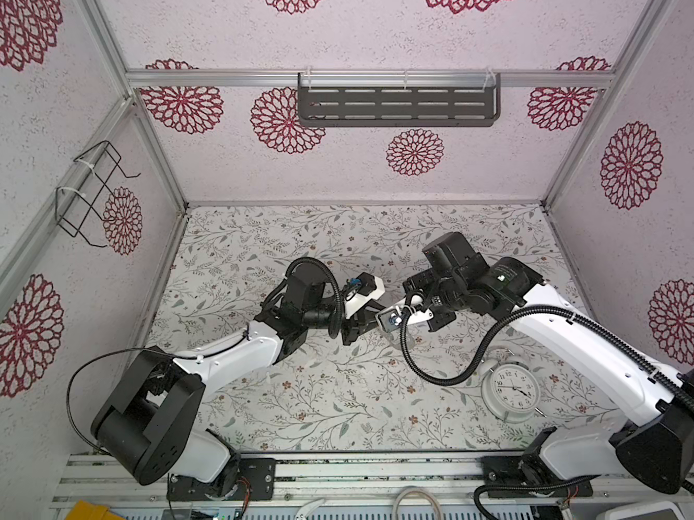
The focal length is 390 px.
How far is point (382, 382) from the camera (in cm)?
88.2
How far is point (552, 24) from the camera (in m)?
0.873
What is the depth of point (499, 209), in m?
1.233
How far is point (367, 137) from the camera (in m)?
1.107
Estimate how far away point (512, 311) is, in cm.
50.7
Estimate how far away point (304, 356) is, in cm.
92.2
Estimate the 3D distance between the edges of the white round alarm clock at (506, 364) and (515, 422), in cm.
11.4
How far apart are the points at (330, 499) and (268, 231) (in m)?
0.714
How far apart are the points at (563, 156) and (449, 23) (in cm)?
54.8
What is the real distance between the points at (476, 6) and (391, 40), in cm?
19.2
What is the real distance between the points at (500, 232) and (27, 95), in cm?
115.2
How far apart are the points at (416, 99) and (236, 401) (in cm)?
81.9
